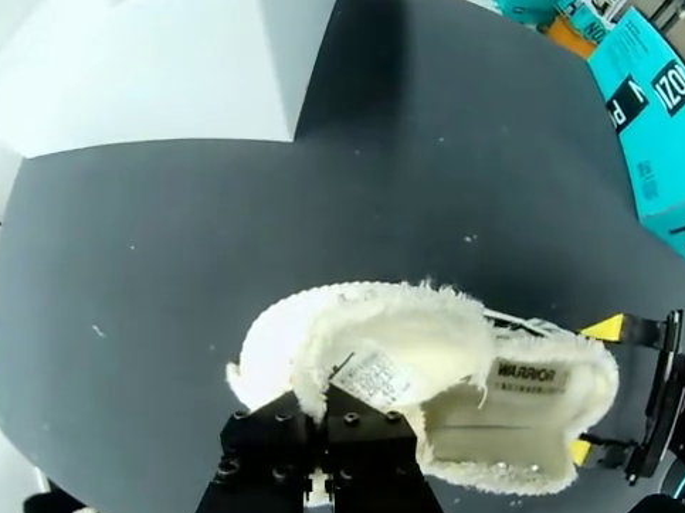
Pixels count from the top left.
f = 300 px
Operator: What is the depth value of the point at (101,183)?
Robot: Its depth is about 20.2 centimetres.
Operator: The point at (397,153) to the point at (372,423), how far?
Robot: It comes to 18.6 centimetres.
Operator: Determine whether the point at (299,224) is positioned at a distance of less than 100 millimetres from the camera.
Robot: no
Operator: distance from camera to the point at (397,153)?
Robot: About 21.2 centimetres from the camera.
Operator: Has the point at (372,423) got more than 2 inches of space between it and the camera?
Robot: yes
